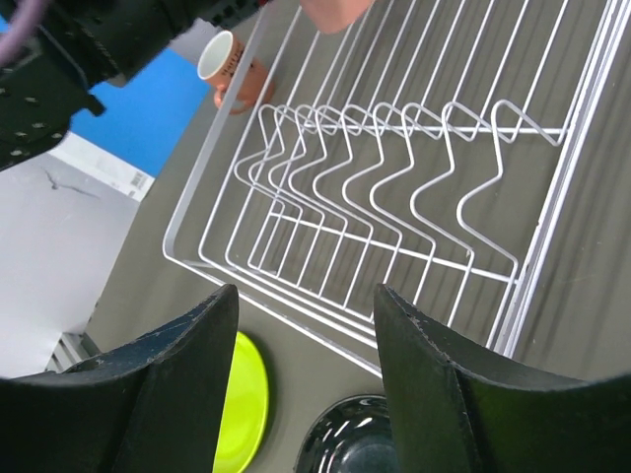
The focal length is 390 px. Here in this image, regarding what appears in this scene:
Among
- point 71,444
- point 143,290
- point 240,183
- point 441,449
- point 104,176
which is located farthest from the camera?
point 104,176

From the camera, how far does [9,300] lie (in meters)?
0.663

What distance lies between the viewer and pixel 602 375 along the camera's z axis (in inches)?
8.94

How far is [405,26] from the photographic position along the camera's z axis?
0.412 meters

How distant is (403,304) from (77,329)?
816 mm

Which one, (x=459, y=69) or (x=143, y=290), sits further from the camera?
(x=143, y=290)

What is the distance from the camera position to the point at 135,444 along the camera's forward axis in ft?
0.206

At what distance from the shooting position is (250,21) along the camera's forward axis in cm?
63.8

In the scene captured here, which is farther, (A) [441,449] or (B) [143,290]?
(B) [143,290]

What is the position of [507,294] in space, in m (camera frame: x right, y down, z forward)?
(0.127, 0.036, 0.254)

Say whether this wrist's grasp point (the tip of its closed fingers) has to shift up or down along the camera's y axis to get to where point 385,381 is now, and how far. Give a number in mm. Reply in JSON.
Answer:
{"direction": "down", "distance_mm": 26}

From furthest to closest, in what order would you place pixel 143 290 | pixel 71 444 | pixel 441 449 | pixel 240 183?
pixel 143 290, pixel 240 183, pixel 441 449, pixel 71 444

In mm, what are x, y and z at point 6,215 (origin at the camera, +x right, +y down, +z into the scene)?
(-513, -40, 633)

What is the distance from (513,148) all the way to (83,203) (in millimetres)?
711

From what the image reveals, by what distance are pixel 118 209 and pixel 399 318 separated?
2.515 ft

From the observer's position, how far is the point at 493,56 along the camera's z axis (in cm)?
33.5

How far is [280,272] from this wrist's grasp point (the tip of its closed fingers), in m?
0.268

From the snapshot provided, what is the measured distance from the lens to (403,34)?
0.409 m

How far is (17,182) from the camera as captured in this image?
63.4 cm

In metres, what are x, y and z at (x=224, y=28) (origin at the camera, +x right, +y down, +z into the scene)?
(-0.076, -0.176, 0.319)

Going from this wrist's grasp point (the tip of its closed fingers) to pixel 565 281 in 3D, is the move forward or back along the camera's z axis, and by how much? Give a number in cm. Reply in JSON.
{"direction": "forward", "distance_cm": 10.5}

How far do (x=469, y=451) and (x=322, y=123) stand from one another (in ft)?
1.361

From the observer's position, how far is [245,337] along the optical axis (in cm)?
40.2

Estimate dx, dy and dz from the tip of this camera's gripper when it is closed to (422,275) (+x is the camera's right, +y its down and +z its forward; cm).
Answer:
(9.1, 0.9, 16.5)

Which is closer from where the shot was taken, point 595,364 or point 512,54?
point 595,364

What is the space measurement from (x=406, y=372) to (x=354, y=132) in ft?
1.128

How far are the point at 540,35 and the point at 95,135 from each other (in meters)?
0.632
